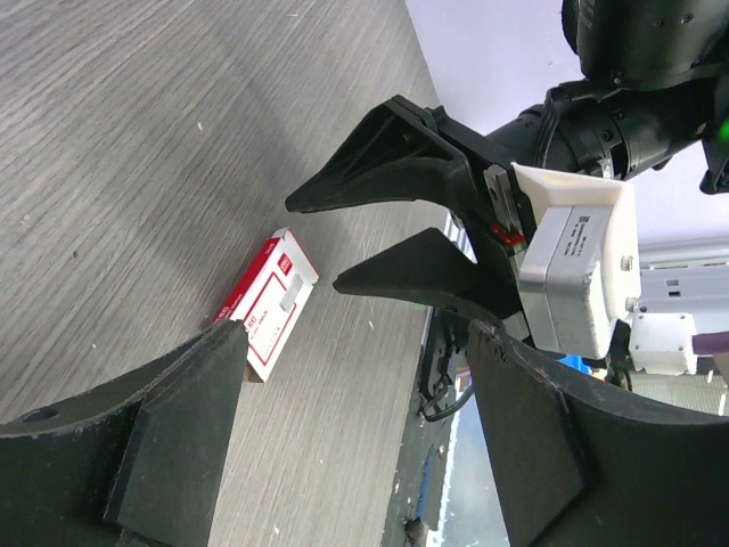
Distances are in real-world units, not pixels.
| the spot at pixel 57,91 ↔ the spot at pixel 513,17 distance | 51 cm. |
| the spot at pixel 599,97 range from camera | 20 cm. |
| the spot at pixel 559,484 range from camera | 8 cm. |
| farther from viewpoint the spot at pixel 456,429 vs the spot at pixel 224,139 | The spot at pixel 456,429. |
